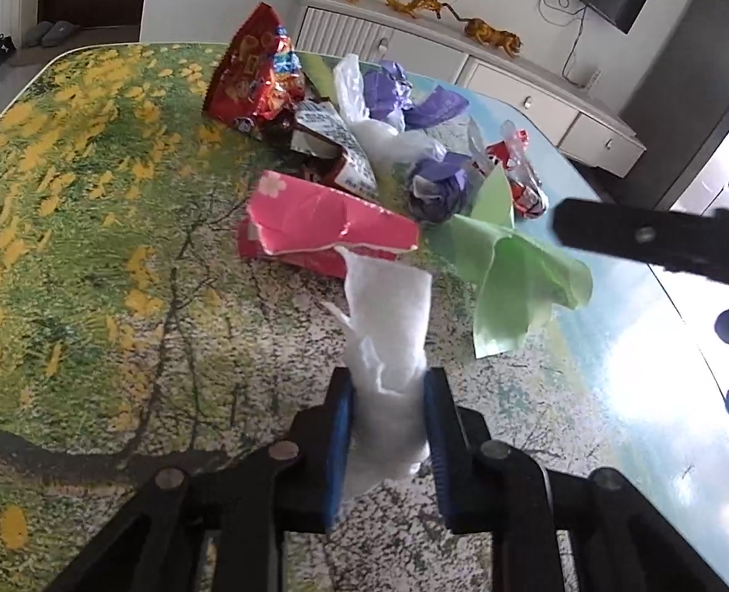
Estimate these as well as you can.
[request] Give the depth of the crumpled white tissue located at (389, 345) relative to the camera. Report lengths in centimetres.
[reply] 11.5 centimetres
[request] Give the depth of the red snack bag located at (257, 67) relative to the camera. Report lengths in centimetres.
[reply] 19.6 centimetres
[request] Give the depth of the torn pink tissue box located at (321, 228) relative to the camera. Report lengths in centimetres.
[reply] 14.7 centimetres
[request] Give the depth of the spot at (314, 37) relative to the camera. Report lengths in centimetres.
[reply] 97.8 centimetres
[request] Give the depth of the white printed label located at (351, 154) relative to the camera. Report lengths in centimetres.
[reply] 17.1 centimetres
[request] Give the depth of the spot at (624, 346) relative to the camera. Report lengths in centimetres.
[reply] 21.3 centimetres
